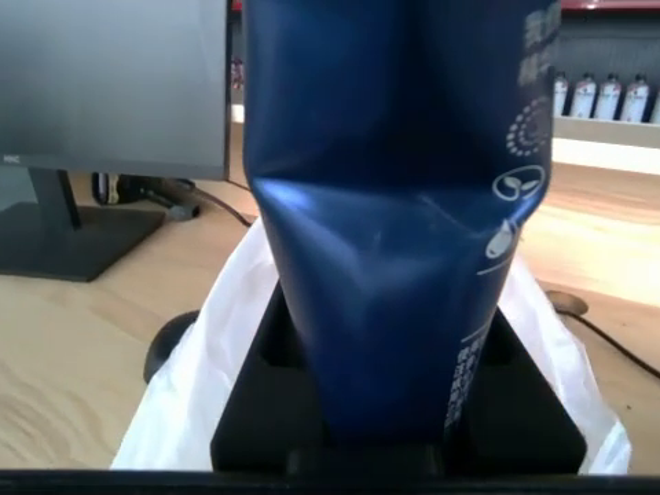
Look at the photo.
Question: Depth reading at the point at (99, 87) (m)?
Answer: 0.491 m

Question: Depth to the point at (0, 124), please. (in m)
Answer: 0.502 m

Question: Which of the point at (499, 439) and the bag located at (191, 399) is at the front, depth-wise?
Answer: the point at (499, 439)

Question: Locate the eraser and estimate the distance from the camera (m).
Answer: No eraser in view, so I can't say.

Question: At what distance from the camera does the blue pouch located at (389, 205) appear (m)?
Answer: 0.055 m

